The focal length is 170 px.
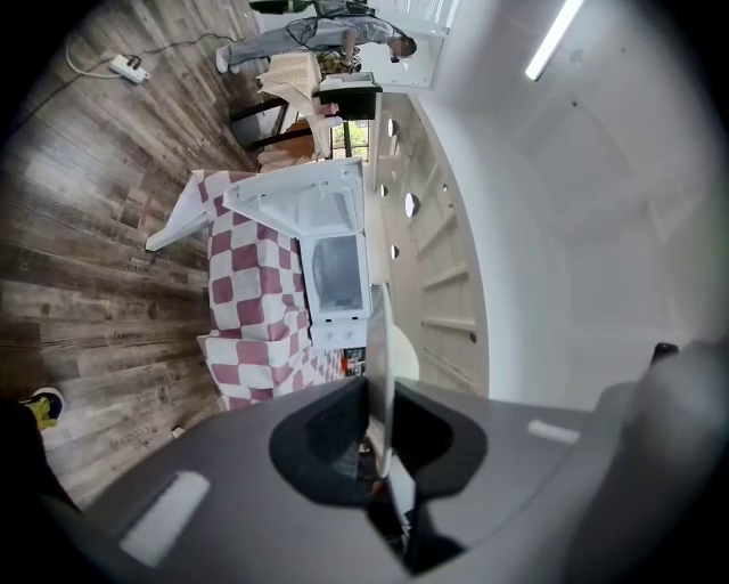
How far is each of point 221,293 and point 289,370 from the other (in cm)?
29.4

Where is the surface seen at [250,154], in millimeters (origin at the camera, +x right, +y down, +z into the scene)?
(-1176, -1374, 1248)

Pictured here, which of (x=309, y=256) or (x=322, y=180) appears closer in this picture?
(x=322, y=180)

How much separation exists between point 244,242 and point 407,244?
5.96m

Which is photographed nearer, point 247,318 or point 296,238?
point 247,318

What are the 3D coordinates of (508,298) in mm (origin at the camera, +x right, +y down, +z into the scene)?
(1499, 72, 1525)

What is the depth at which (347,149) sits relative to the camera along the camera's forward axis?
5.020 ft

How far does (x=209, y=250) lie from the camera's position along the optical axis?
1.352ft

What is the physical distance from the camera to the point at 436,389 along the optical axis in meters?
0.08

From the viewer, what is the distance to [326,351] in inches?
34.28

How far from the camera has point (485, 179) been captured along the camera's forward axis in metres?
1.66

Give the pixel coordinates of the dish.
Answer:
(382, 363)

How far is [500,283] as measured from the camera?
1.54 m

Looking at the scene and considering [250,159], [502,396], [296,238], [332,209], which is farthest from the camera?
[502,396]

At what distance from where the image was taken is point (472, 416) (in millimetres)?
52

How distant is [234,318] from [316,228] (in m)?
0.36

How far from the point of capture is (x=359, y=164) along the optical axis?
230 mm

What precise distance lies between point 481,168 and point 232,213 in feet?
8.57
